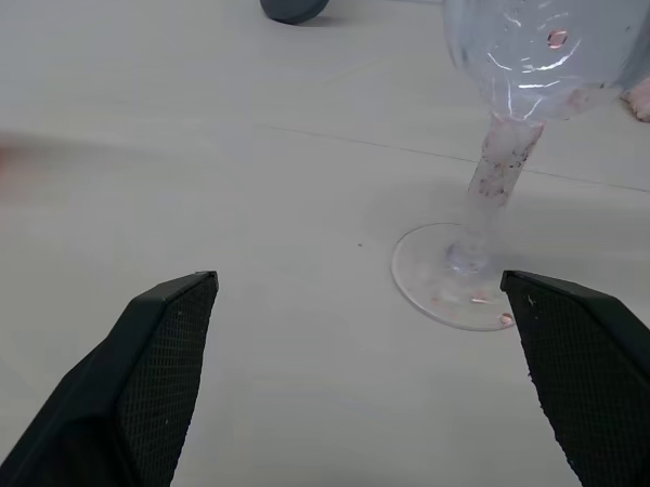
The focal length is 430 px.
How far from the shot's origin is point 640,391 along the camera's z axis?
0.062m

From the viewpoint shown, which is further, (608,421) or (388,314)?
(388,314)

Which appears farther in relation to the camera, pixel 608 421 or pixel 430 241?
pixel 430 241

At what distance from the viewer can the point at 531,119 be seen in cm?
15.8

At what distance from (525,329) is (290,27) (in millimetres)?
498

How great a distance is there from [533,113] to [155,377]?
0.153m

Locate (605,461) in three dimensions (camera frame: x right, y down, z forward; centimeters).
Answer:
(4.5, 3.5, 6.8)

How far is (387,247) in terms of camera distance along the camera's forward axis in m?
0.253

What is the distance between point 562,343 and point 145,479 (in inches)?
2.98

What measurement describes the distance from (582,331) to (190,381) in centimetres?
7.2

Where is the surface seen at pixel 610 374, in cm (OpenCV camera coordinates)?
(4.5, 2.1, 6.8)

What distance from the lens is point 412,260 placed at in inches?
9.63

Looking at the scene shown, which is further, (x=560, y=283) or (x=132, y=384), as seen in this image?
(x=560, y=283)

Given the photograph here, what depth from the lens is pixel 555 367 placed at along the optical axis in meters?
0.082

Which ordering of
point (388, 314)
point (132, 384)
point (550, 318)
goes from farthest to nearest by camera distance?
1. point (388, 314)
2. point (550, 318)
3. point (132, 384)

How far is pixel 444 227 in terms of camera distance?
267 millimetres

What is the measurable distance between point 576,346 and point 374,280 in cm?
16.0

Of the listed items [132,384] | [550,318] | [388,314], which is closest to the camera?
[132,384]

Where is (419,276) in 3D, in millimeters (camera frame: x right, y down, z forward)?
(53, 18, 236)

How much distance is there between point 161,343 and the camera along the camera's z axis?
7.0cm

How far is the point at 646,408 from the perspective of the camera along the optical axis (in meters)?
0.061

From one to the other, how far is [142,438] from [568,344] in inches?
2.93

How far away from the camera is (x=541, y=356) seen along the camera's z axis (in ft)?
0.288
